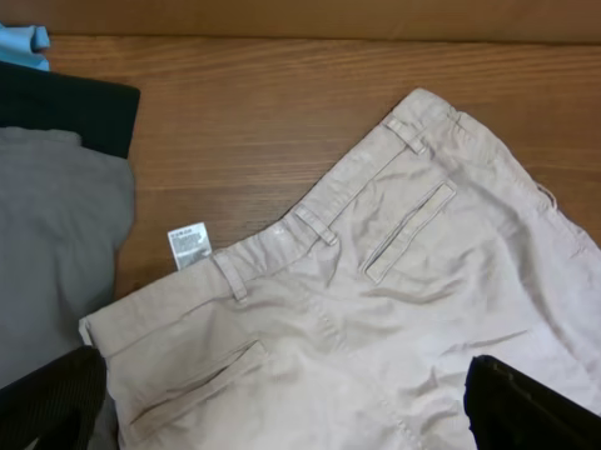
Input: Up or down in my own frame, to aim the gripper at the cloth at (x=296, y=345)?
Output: down
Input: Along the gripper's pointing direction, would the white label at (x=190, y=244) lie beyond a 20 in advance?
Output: nope
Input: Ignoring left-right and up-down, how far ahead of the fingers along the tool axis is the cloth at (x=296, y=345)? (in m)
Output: about 0.242 m
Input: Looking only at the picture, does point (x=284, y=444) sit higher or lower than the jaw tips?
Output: lower
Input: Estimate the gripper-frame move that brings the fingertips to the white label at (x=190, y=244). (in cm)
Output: 9.8 cm to the left / 12.2 cm down / 28.5 cm forward
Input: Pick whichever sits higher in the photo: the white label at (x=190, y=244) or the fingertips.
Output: the white label at (x=190, y=244)
